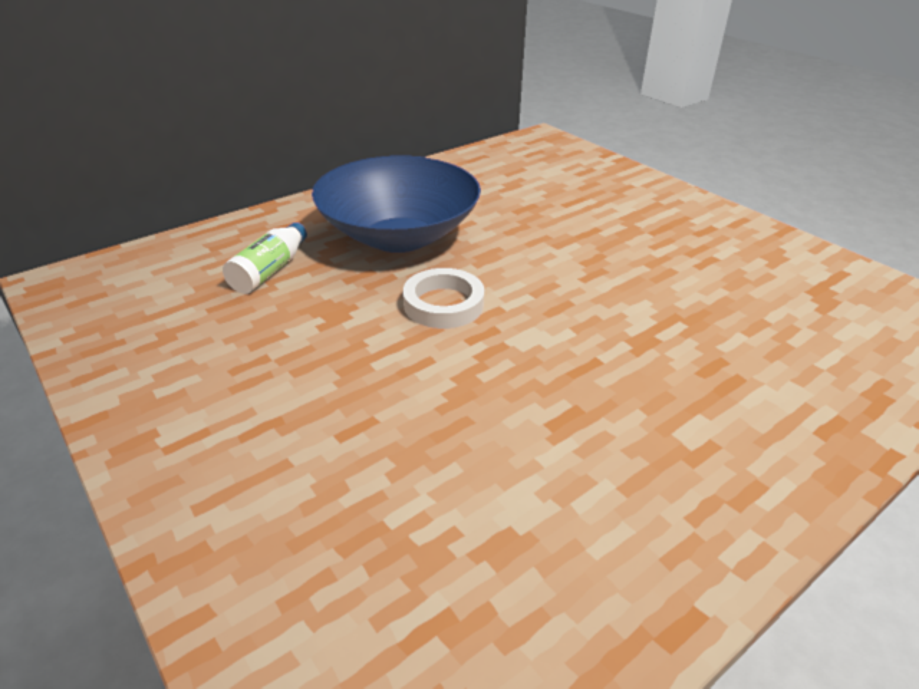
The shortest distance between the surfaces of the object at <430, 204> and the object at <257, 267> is 4 cm.
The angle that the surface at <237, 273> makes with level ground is 89°.
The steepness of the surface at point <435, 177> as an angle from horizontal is 53°.
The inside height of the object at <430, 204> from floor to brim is 7 cm.
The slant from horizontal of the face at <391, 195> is 42°.
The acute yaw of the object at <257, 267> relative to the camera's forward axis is 23°.
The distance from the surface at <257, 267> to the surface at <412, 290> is 21 cm.
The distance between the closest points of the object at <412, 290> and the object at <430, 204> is 5 cm.
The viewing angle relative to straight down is 52°.
